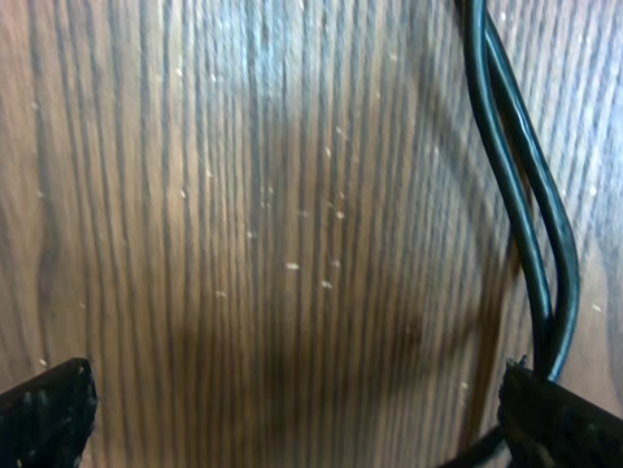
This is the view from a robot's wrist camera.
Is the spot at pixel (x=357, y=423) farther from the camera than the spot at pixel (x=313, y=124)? yes
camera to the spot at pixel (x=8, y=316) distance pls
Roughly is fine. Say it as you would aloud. thirteen centimetres
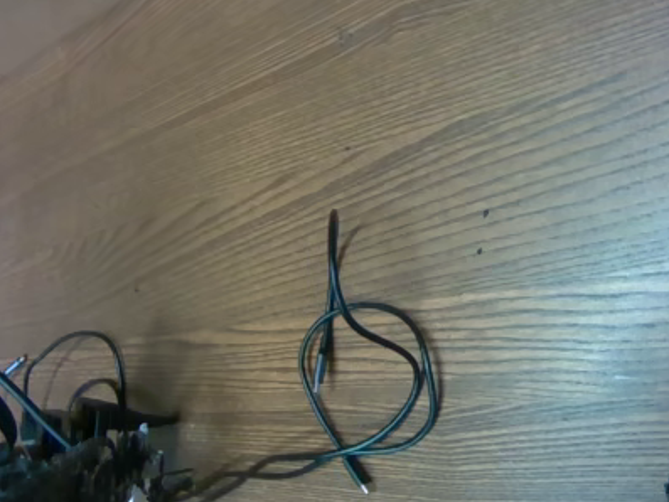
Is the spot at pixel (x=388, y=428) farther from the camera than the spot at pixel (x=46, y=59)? no
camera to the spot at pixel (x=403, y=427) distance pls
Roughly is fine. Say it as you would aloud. thirty-eight centimetres
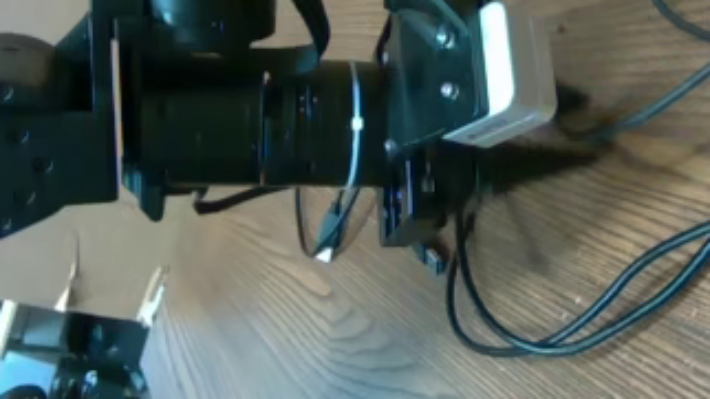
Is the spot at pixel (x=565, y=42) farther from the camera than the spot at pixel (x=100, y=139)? yes
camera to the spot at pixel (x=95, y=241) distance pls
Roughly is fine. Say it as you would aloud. ninety-six centimetres
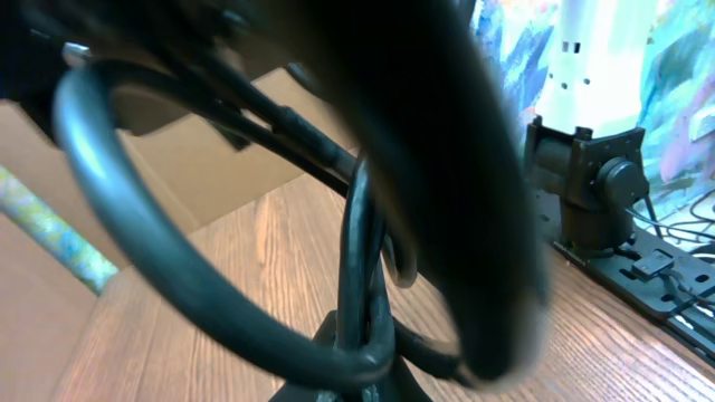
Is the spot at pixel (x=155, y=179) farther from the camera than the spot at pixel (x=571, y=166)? yes
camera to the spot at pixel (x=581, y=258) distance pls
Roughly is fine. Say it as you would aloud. thirty-eight centimetres
